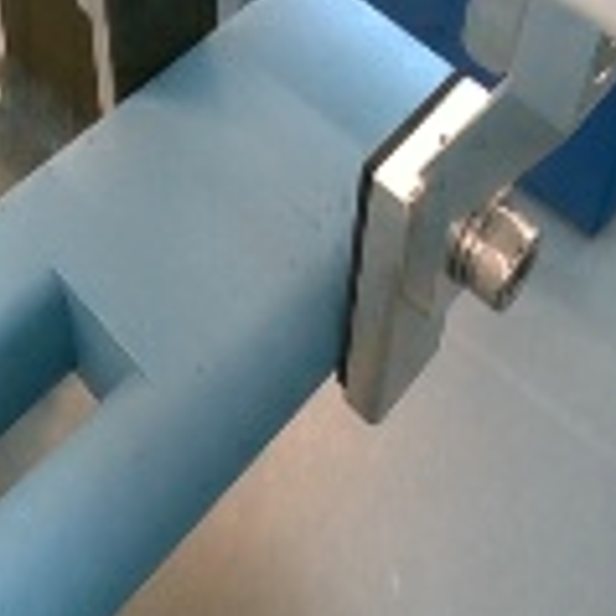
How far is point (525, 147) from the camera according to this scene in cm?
12.2

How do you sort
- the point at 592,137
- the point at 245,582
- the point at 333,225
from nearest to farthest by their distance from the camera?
the point at 333,225 → the point at 245,582 → the point at 592,137

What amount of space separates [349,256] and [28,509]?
60mm

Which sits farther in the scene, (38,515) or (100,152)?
(100,152)

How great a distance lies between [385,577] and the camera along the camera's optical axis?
0.232 m

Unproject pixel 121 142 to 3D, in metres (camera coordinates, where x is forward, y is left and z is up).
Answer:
(0.146, 0.034, 0.022)

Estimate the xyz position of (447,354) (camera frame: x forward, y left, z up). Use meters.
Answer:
(0.282, -0.047, -0.012)

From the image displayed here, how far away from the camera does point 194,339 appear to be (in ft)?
0.408

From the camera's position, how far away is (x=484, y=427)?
10.49 inches

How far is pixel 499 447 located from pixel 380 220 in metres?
0.159

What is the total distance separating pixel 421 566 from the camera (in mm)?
236

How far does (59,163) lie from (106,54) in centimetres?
1.9

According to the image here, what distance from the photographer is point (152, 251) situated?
13.3 cm

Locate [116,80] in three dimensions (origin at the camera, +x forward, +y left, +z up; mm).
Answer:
(154, 37, 32)

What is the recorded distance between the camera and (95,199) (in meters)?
0.139

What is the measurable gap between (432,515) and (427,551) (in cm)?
1.0

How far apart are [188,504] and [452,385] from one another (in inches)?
6.65

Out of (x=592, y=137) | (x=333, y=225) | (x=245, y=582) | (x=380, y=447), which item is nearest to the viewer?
(x=333, y=225)

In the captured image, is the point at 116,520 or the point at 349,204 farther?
the point at 349,204

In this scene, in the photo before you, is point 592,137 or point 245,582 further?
point 592,137

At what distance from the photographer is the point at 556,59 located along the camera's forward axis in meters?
0.110

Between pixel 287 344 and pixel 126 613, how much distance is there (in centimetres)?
11.5

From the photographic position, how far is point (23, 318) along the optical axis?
128mm
